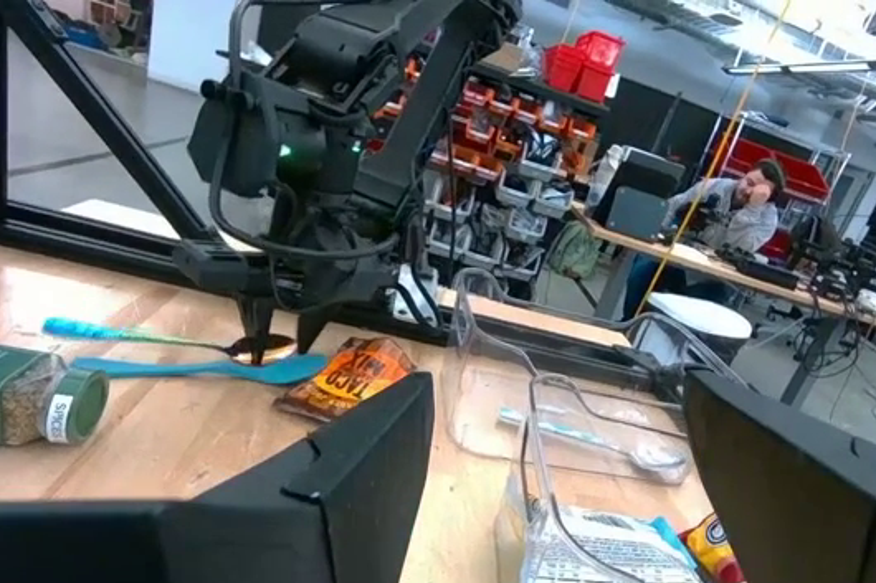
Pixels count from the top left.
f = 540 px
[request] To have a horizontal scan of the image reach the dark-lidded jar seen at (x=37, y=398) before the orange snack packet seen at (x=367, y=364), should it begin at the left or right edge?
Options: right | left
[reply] left
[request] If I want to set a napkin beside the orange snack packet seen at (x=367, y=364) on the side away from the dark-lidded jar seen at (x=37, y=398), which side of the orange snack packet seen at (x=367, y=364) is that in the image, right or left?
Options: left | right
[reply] right
